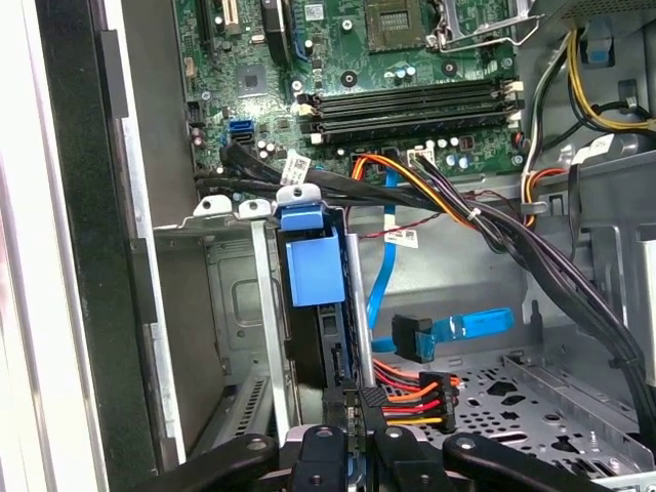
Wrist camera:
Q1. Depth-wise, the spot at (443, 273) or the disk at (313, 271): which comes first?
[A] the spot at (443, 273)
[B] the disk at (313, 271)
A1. B

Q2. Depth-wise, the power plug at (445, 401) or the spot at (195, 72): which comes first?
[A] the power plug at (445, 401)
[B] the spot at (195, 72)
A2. A

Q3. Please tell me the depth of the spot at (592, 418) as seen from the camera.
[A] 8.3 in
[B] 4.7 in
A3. A

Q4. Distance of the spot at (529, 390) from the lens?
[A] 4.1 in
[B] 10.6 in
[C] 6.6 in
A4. B

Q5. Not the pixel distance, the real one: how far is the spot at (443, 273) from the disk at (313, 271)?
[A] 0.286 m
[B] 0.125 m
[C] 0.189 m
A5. C

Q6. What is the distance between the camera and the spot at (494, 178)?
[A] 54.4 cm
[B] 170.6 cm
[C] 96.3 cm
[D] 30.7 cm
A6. D

